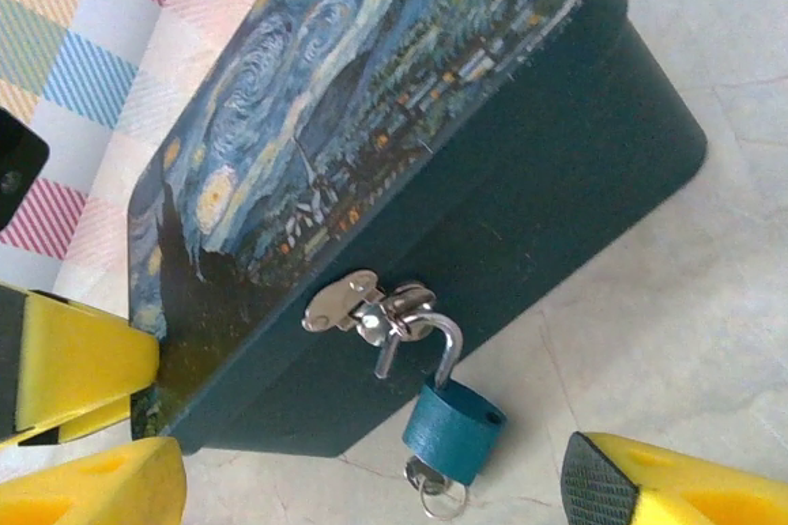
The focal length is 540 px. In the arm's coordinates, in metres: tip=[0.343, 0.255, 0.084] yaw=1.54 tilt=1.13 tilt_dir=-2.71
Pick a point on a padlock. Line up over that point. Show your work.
Padlock: pixel (453, 427)
Going straight down, the gripper lands at: (564, 487)
Error right in the image: about -0.018 m
Error up in the image: about 0.015 m
Image right, in the arm's axes = (cos(yaw), sin(yaw)) = (cos(1.54), sin(1.54)) = (0.031, 1.000)
Image up, in the arm's axes = (-sin(yaw), cos(yaw)) = (-1.000, 0.031)
Move = error right * image right + error up * image up = -0.018 * (0.031, 1.000) + 0.015 * (-1.000, 0.031) = (-0.016, -0.018) m
Target = tip + move = (0.343, 0.255) + (-0.016, -0.018) = (0.327, 0.237) m
Length of the move = sqrt((-0.016)^2 + (-0.018)^2) = 0.024 m
Already lined up (within 0.02 m)? 0.024 >= 0.02, so no
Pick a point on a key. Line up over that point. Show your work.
Key: pixel (429, 488)
Going straight down, the gripper lands at: (564, 487)
Error right in the image: about -0.043 m
Error up in the image: about 0.003 m
Image right, in the arm's axes = (cos(yaw), sin(yaw)) = (cos(1.54), sin(1.54)) = (0.031, 1.000)
Image up, in the arm's axes = (-sin(yaw), cos(yaw)) = (-1.000, 0.031)
Move = error right * image right + error up * image up = -0.043 * (0.031, 1.000) + 0.003 * (-1.000, 0.031) = (-0.004, -0.043) m
Target = tip + move = (0.343, 0.255) + (-0.004, -0.043) = (0.339, 0.212) m
Length of the move = sqrt((-0.004)^2 + (-0.043)^2) = 0.043 m
Already lined up (within 0.02 m)? 0.043 >= 0.02, so no
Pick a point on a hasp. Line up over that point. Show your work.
Hasp: pixel (346, 308)
Going straight down, the gripper lands at: (564, 487)
Error right in the image: about -0.018 m
Error up in the image: about 0.037 m
Image right, in the arm's axes = (cos(yaw), sin(yaw)) = (cos(1.54), sin(1.54)) = (0.031, 1.000)
Image up, in the arm's axes = (-sin(yaw), cos(yaw)) = (-1.000, 0.031)
Move = error right * image right + error up * image up = -0.018 * (0.031, 1.000) + 0.037 * (-1.000, 0.031) = (-0.038, -0.017) m
Target = tip + move = (0.343, 0.255) + (-0.038, -0.017) = (0.305, 0.238) m
Length of the move = sqrt((-0.038)^2 + (-0.017)^2) = 0.042 m
Already lined up (within 0.02 m)? 0.042 >= 0.02, so no
